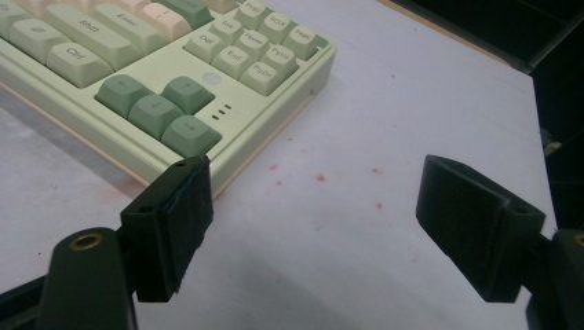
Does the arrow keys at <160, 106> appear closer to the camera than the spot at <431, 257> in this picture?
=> yes
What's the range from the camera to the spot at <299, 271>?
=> 13.4cm
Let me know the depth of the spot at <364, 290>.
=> 13.7cm
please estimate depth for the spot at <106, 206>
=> 12.8cm
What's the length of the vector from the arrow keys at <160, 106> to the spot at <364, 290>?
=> 12.4cm
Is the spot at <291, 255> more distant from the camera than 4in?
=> yes
